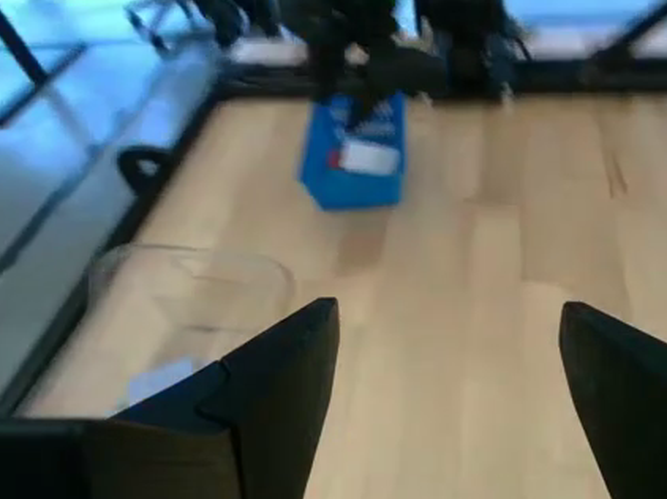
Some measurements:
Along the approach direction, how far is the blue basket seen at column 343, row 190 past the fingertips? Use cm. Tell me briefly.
Around 43.3 cm forward.
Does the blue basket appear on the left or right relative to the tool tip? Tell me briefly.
I'm going with left.
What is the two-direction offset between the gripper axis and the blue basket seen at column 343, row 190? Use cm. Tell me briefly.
The gripper should go 7.1 cm left and 8.9 cm down.
